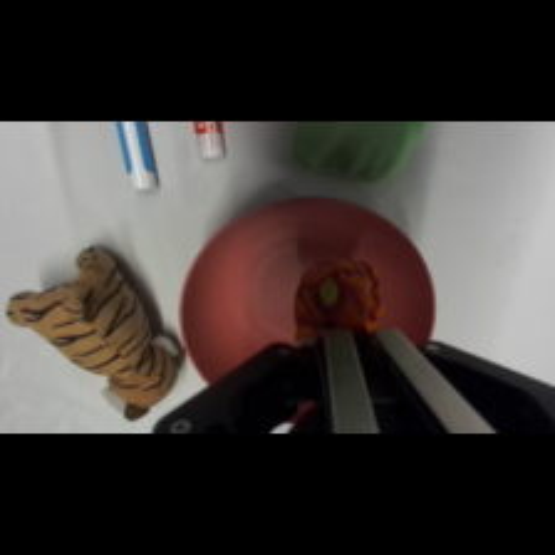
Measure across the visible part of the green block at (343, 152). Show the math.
True span ≈ 7.4 cm
Opposite edges: (293, 152), (410, 152)
Span in pixels = 410 - 293 = 117 px
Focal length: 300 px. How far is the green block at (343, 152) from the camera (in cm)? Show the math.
Distance = focal length · true span / span in pixels = 300 · 7.4 / 117 = 19.0 cm
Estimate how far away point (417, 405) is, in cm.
7.9
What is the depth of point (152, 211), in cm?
23.6
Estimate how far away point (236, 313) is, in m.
0.251
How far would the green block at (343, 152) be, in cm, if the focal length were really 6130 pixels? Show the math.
Distance = focal length · true span / span in pixels = 6130 · 7.4 / 117 = 387.7 cm
